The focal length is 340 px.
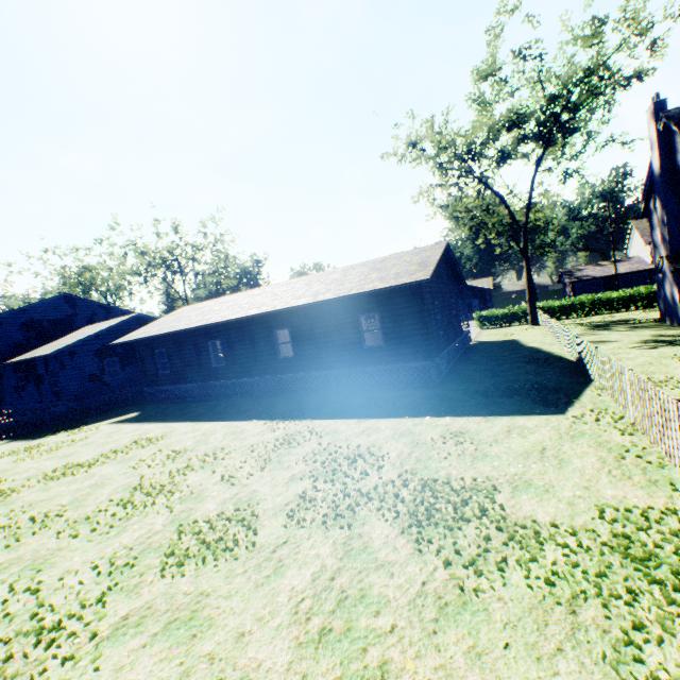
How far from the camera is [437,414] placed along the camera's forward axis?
10.8m

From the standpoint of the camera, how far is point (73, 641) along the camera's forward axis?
4.29 m

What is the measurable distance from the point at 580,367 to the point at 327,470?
457 inches

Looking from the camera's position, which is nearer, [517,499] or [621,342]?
[517,499]

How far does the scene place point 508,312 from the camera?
34625 mm

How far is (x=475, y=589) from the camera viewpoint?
405cm

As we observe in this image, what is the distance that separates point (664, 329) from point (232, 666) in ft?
80.1

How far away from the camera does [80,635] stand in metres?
4.35

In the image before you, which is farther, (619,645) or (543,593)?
(543,593)

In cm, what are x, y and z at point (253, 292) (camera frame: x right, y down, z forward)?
(-599, -327, 2352)

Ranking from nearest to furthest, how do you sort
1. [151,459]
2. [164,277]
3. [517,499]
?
1. [517,499]
2. [151,459]
3. [164,277]

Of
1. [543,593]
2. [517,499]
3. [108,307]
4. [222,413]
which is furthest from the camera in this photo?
[108,307]

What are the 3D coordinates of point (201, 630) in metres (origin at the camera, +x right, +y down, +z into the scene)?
(-1.70, 3.56, 4.16)

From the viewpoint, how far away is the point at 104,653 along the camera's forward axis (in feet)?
13.3

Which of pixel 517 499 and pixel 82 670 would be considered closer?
pixel 82 670

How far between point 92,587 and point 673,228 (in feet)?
90.3

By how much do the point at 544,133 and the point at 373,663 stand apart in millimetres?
34131

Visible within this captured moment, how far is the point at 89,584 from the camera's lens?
5379 millimetres

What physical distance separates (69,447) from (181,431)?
516 centimetres

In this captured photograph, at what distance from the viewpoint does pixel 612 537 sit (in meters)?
4.53

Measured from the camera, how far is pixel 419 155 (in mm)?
28516

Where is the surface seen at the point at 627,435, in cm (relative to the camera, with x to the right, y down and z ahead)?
(614, 203, 726)

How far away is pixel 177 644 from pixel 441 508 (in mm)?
4073
